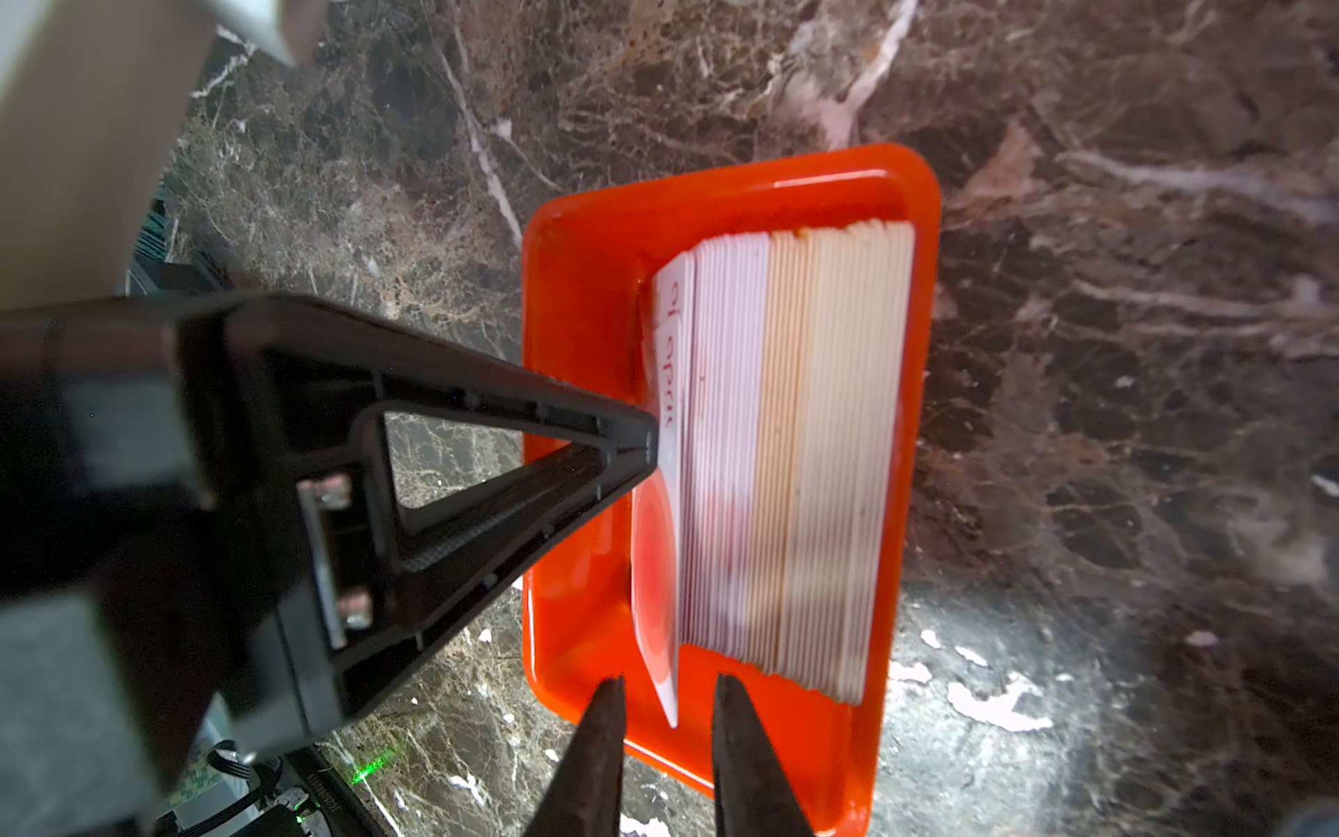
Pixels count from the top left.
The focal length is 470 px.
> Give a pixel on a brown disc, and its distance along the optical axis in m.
no brown disc in this image
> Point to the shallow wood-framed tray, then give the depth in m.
not in frame
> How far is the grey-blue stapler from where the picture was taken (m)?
not in this picture
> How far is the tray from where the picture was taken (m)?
0.133
